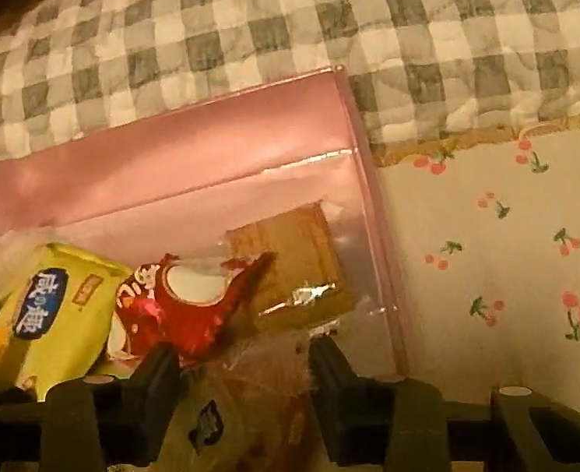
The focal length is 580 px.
I'd like the distance from the camera to the red packet. [inches] Digits only.
=> 7.0
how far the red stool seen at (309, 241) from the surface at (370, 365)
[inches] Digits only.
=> Not in this picture.
